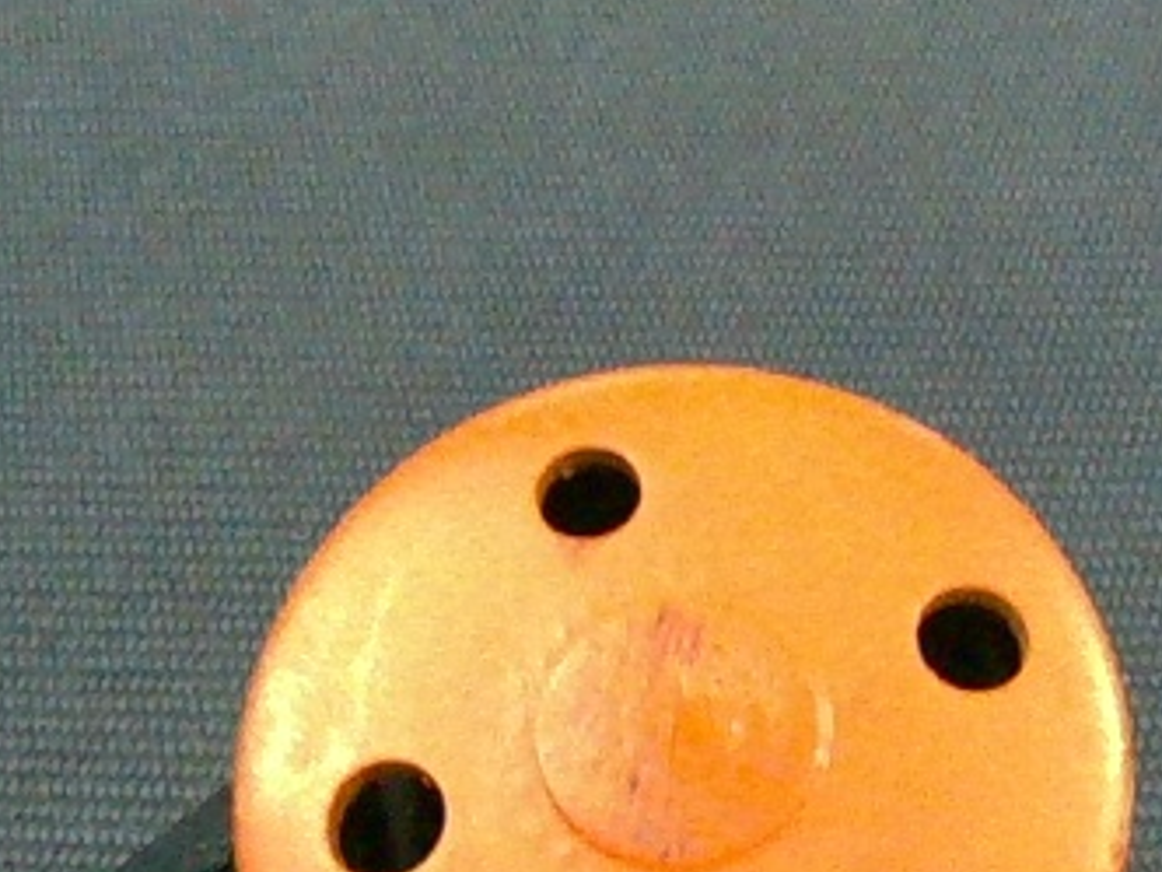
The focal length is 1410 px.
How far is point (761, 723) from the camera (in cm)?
7.4
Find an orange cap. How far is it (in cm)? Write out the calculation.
Pixel: (684, 835)
Opposite edges: (236, 801), (1128, 801)
Apparent size = 1128 − 236 = 892 px
Actual size ≈ 4.7 cm
Depth = focal length × actual size / apparent size = 1410 × 4.7 / 892 = 7.4 cm
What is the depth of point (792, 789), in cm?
7.3
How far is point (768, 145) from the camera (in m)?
0.203
